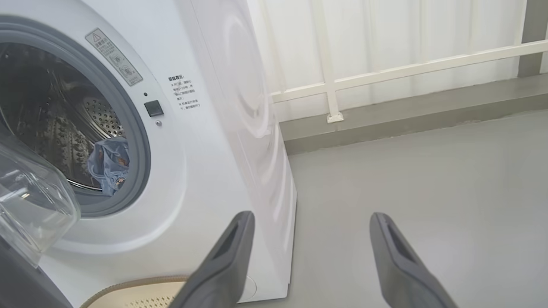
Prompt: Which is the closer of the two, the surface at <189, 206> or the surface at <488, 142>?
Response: The surface at <189, 206>.

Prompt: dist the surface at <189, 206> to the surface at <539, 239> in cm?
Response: 75.5 cm.

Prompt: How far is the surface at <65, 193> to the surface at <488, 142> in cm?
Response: 122.2 cm.

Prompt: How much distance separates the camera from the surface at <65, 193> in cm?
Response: 50.6 cm.

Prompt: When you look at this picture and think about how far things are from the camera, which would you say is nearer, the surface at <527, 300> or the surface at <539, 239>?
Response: The surface at <527, 300>.

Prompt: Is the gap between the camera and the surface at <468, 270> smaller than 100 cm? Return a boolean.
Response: True

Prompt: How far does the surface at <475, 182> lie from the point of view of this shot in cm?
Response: 81.5 cm.

